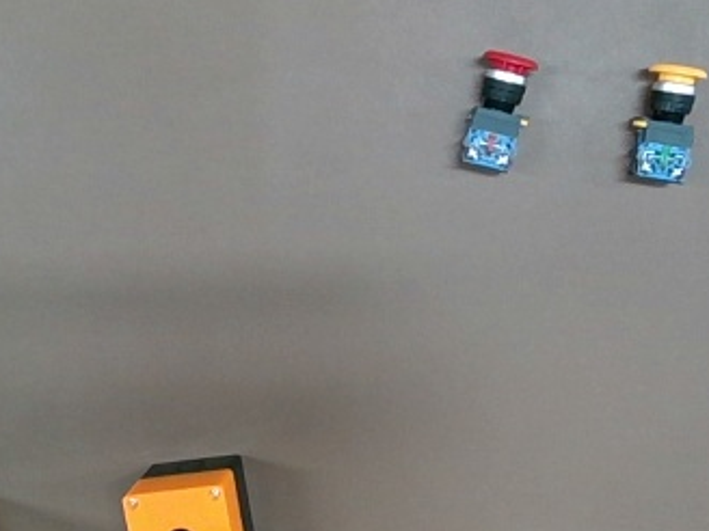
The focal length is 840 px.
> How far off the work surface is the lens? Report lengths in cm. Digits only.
60.2
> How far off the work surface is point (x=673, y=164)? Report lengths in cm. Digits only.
2.9
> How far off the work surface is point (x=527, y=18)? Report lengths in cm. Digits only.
0.0
